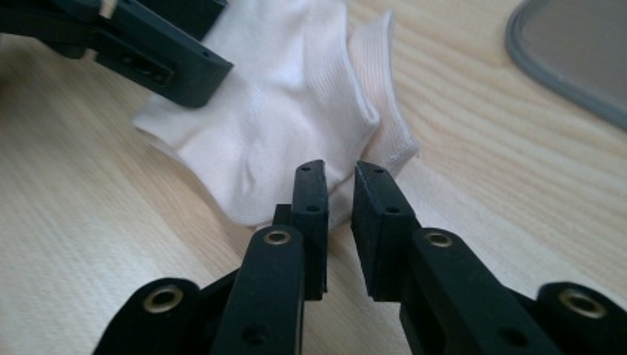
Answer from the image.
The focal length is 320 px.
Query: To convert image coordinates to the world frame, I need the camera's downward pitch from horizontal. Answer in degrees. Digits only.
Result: 62
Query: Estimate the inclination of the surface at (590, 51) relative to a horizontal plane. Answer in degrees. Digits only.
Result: 1
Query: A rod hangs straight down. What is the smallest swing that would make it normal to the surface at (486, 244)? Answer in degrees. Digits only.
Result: 0
